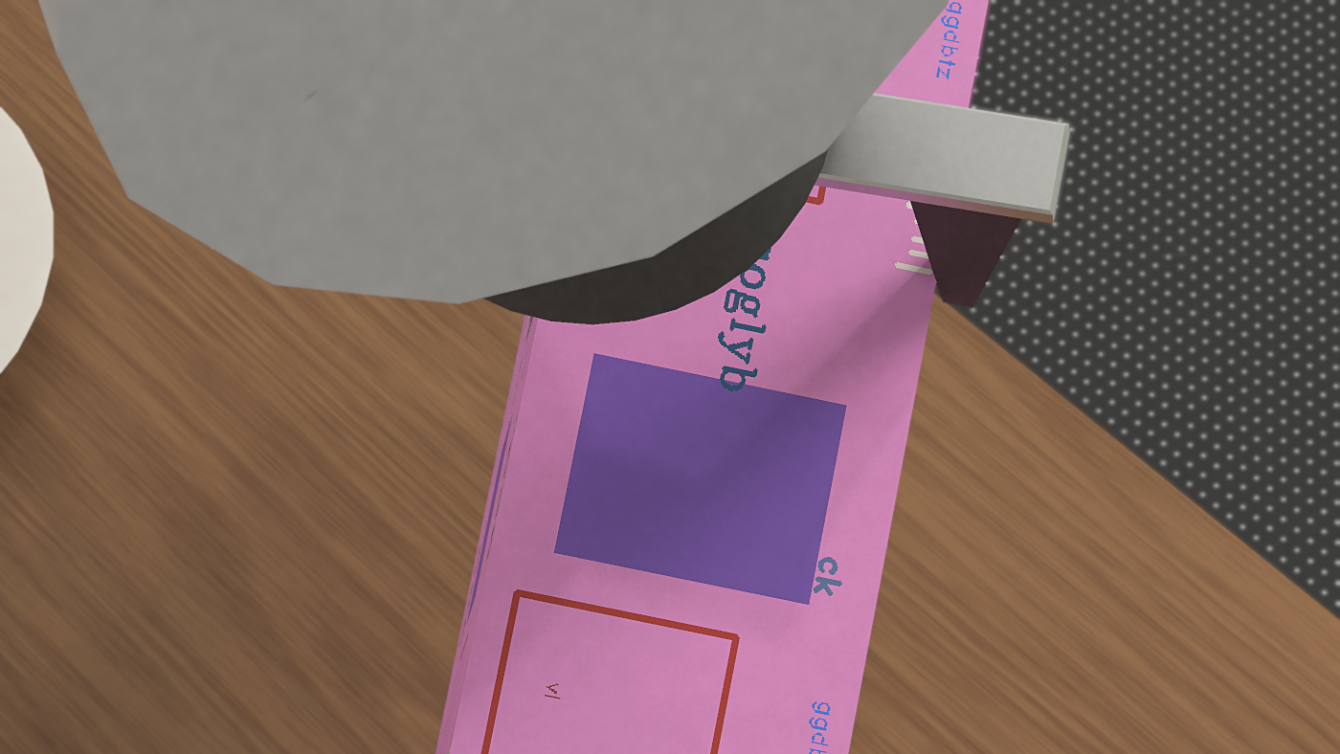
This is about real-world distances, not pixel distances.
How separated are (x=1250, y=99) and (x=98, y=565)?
4.552 ft

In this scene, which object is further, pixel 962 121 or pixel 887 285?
pixel 887 285

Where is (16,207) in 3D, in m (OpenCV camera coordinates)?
(-0.151, -0.039, 1.081)

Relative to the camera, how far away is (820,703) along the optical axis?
711mm

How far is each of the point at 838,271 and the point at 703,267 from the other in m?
0.09

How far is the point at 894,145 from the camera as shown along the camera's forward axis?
65.7cm

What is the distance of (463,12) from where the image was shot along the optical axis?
0.46m

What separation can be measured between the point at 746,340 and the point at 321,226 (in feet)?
0.82

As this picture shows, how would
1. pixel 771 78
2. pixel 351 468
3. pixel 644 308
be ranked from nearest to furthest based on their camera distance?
pixel 771 78, pixel 644 308, pixel 351 468

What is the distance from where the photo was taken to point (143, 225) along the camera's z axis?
3.593ft

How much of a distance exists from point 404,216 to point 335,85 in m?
0.02

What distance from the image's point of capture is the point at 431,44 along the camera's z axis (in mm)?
462

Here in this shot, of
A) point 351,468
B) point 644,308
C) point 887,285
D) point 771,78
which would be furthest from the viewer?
point 351,468

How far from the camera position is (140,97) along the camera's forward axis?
0.46m

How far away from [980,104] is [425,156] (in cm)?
187.4

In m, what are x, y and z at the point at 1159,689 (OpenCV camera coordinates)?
(0.104, 0.066, 0.994)

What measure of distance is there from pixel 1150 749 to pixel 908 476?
0.301ft

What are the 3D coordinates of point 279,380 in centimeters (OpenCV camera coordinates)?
(-8.8, 0.1, 106.0)

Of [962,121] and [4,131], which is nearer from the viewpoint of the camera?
[962,121]

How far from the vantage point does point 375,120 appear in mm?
467

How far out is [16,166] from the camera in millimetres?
1089

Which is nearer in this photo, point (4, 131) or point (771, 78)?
point (771, 78)

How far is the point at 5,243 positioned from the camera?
3.522 feet
